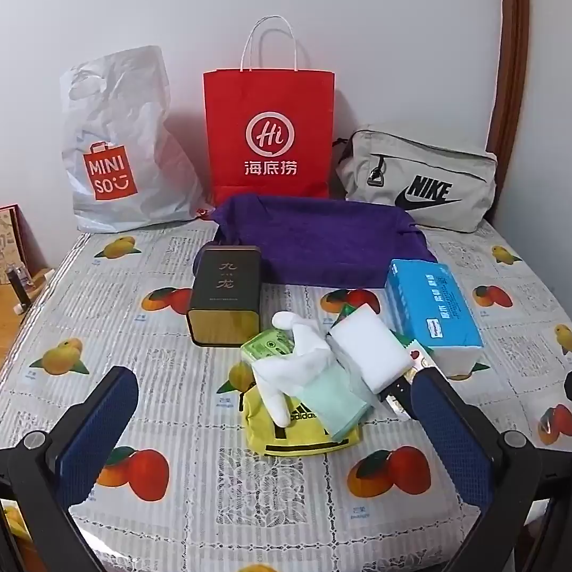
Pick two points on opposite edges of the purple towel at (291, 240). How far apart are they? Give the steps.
True span ~ 34.4 cm
Edge pixels: (216, 235), (428, 250)
Span in pixels = sqrt((428 - 216)**2 + (250 - 235)**2) = 213 px
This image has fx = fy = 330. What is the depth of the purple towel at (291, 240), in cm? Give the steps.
Depth = focal length * true span / span in pixels = 330 * 34.4 / 213 = 53.3 cm
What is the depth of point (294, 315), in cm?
33.9
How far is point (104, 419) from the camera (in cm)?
8.0
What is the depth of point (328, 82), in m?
0.488
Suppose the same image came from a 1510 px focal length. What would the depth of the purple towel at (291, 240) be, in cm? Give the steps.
Depth = focal length * true span / span in pixels = 1510 * 34.4 / 213 = 243.9 cm
